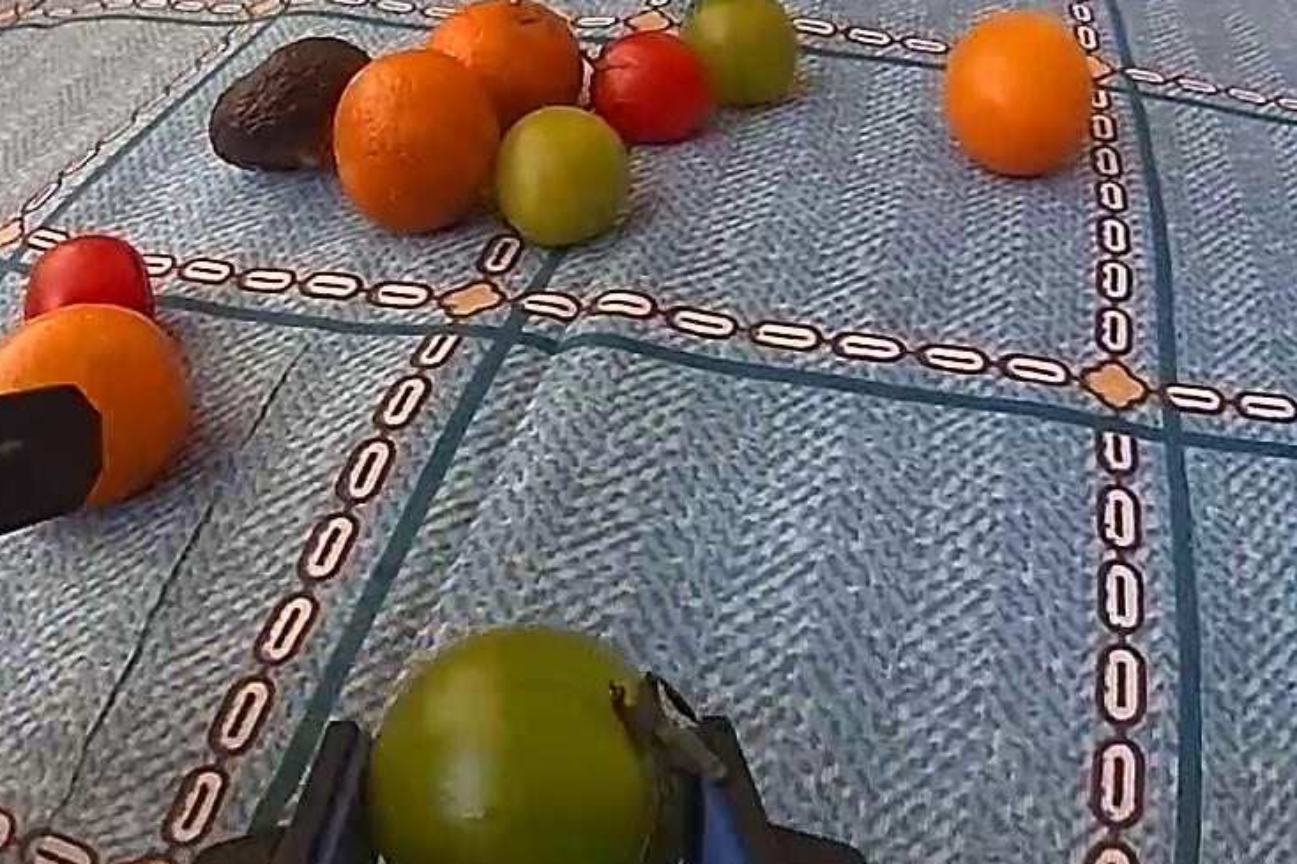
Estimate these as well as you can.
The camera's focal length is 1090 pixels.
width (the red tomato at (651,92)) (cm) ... 3
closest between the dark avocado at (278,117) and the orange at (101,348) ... orange
